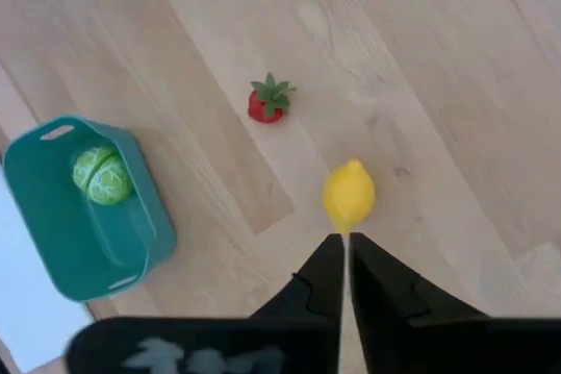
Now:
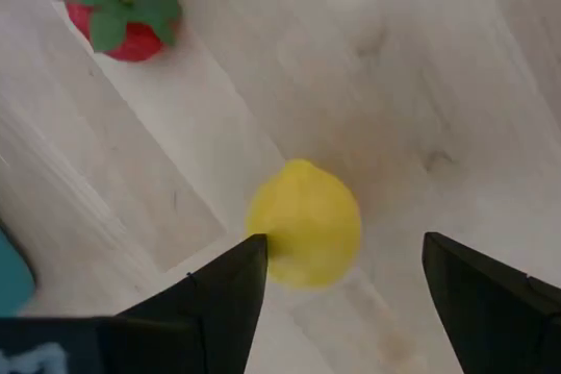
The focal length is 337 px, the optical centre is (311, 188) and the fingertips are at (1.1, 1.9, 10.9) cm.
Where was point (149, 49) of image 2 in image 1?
[278, 119]
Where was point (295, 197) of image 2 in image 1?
[350, 178]
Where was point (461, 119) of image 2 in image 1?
[411, 153]
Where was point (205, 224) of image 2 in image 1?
[284, 206]
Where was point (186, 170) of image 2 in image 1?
[279, 176]
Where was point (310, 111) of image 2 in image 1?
[344, 149]
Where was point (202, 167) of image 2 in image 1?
[288, 175]
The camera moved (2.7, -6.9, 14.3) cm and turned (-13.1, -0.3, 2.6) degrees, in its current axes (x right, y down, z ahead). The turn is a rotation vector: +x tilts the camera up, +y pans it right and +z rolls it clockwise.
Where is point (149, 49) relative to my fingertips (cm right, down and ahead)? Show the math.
Same point in image 1: (278, 119)
Lens distortion: small
With the camera's turn undone = (278, 119) rotated by (13.1, 0.3, -2.6) degrees = (272, 35)
Shift in x = 272 - 149 = 123 px
Pixels from centre = 272 - 311 = -39 px
Depth = (focal length * move right - pixels from centre * move ahead) / shift = (337 * 2.7 - (-39) * 14.3) / 123 = (909.9 - (-557.7)) / 123 = 1467.6 / 123 = 11.9 cm
Right of the camera = (x - centre x) * depth / focal length = (149 - 311) * 11.9 / 337 = -5.7 cm
Down from the camera = (y - centre y) * depth / focal length = (49 - 188) * 11.9 / 337 = -4.9 cm
From the fingertips = (right, down, depth) - fingertips = (-5.7, -4.9, 11.9) - (1.1, 1.9, 10.9) = (-6.8, -6.8, 1.0) cm
Is that point where the fingertips would close? no
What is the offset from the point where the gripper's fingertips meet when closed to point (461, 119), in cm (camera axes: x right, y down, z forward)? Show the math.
Same point in image 1: (411, 153)
Lens distortion: small
With the camera's turn undone = (411, 153) rotated by (13.1, 0.3, -2.6) degrees = (415, 67)
Shift in y = 67 - 119 = -52 px
Pixels from centre = 67 - 188 = -121 px
Depth = (focal length * move down - pixels from centre * move ahead) / shift = (337 * (-6.9) - (-121) * 14.3) / (-52) = (-2325.3 - (-1730.3)) / (-52) = -595 / (-52) = 11.4 cm
Right of the camera = (x - centre x) * depth / focal length = (461 - 311) * 11.4 / 337 = 5.1 cm
Down from the camera = (y - centre y) * depth / focal length = (119 - 188) * 11.4 / 337 = -2.3 cm
From the fingertips = (right, down, depth) - fingertips = (5.1, -2.3, 11.4) - (1.1, 1.9, 10.9) = (4.0, -4.2, 0.5) cm
Is that point where the fingertips would close? no
